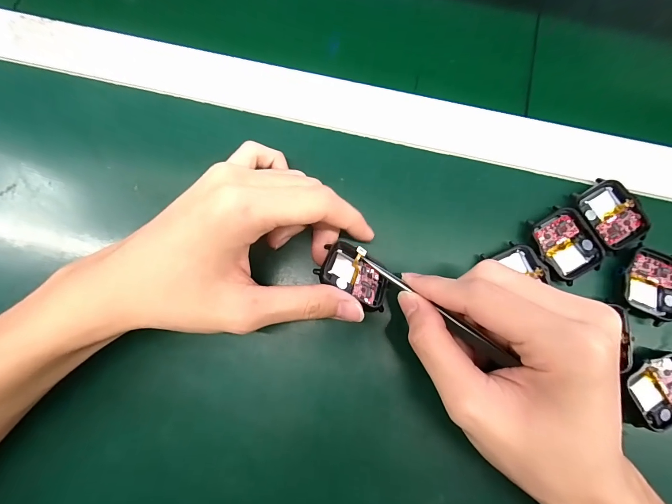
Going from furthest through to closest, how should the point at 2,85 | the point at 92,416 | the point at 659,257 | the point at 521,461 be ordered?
1. the point at 2,85
2. the point at 659,257
3. the point at 92,416
4. the point at 521,461

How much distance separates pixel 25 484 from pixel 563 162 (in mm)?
511

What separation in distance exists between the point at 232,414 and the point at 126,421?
0.065m

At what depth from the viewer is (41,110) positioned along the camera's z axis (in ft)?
1.753

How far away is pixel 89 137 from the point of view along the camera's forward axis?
606 millimetres

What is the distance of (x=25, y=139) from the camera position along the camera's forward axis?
0.523 metres

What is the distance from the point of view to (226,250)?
16.0 centimetres

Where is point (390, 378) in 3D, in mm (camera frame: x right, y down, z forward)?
(37, 86, 222)

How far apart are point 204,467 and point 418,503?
0.135 m

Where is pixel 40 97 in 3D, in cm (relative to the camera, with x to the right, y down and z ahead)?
(-47.4, -24.7, 52.2)

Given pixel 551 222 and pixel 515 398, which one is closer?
pixel 515 398

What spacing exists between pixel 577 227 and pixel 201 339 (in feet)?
0.851

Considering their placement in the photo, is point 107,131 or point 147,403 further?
point 107,131

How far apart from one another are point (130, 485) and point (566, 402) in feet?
0.813

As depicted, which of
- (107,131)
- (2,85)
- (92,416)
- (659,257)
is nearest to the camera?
(92,416)

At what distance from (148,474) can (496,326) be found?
225 mm

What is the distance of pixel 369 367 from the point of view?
224mm

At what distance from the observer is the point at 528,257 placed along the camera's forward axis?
0.713ft

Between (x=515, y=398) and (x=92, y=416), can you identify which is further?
(x=92, y=416)

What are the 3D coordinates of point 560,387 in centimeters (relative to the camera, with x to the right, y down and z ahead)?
(9.4, 5.7, 13.7)

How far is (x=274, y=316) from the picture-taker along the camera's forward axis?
17.5 centimetres

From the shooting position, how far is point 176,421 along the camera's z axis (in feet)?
0.680

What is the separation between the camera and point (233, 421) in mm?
210
